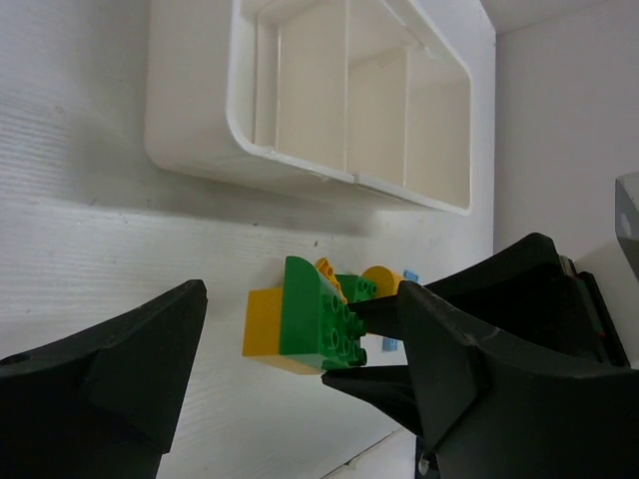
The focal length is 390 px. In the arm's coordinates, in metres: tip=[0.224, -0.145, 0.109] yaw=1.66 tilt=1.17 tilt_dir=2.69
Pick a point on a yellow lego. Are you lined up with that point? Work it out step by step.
Yellow lego: at (263, 326)
Where the gripper would land if it went straight down: (157, 277)
Error right in the picture ≈ 0.010 m
Error up in the picture ≈ -0.020 m
Picture right, in the arm's axes = (cos(yaw), sin(yaw)) = (cos(1.66), sin(1.66)) = (-0.089, 0.996)
Picture up, in the arm's axes = (-sin(yaw), cos(yaw)) = (-0.996, -0.089)
Move = error right · picture right + error up · picture up = 0.010 · (-0.089, 0.996) + (-0.020) · (-0.996, -0.089) = (0.019, 0.012) m
Goal = tip + move = (0.224, -0.145) + (0.019, 0.012) = (0.243, -0.133) m
Length of the move = √(0.019² + 0.012²) = 0.022 m
Lined up (within 0.02 m)? 0.022 ≥ 0.02, so no
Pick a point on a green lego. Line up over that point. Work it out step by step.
Green lego: at (320, 333)
Where the gripper would land if it went straight down: (157, 277)
Error right in the picture ≈ 0.021 m
Error up in the picture ≈ -0.022 m
Picture right, in the arm's axes = (cos(yaw), sin(yaw)) = (cos(1.66), sin(1.66)) = (-0.089, 0.996)
Picture up, in the arm's axes = (-sin(yaw), cos(yaw)) = (-0.996, -0.089)
Move = error right · picture right + error up · picture up = 0.021 · (-0.089, 0.996) + (-0.022) · (-0.996, -0.089) = (0.020, 0.023) m
Goal = tip + move = (0.224, -0.145) + (0.020, 0.023) = (0.244, -0.122) m
Length of the move = √(0.020² + 0.023²) = 0.030 m
Lined up before the move (within 0.02 m)? 0.030 ≥ 0.02, so no
